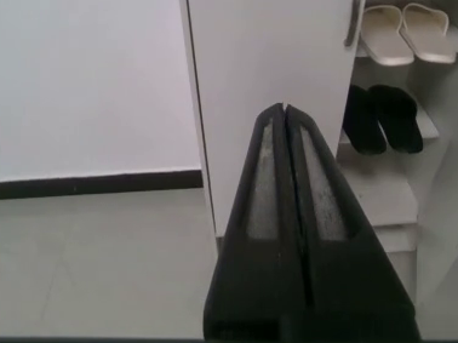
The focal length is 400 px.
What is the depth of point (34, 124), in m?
0.939
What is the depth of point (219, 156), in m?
0.684
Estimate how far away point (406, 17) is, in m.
0.681
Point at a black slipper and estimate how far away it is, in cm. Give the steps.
Pixel: (394, 102)
Edges: (380, 124), (416, 112)
Size in pixels = sqrt((416 - 380)**2 + (124 - 112)**2) = 38 px
Actual size ~ 7.7 cm
Depth = focal length * actual size / size in pixels = 400 * 7.7 / 38 = 81.1 cm
